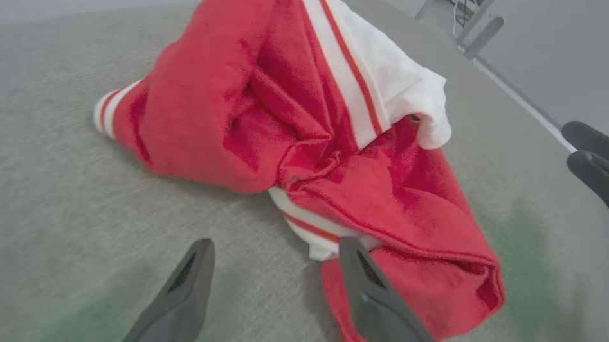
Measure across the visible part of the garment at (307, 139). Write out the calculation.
Physical span: about 20.8 cm
Edges: (189, 23), (487, 316)
Apparent span = sqrt((487 - 189)^2 + (316 - 23)^2) = 418 px
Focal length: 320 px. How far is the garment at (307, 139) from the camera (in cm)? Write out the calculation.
Depth = focal length * physical span / apparent span = 320 * 20.8 / 418 = 15.9 cm
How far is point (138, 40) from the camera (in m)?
0.224
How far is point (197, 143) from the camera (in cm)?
14.5
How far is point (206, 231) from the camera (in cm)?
15.5
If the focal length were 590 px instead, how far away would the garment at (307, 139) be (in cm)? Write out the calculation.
Depth = focal length * physical span / apparent span = 590 * 20.8 / 418 = 29.4 cm
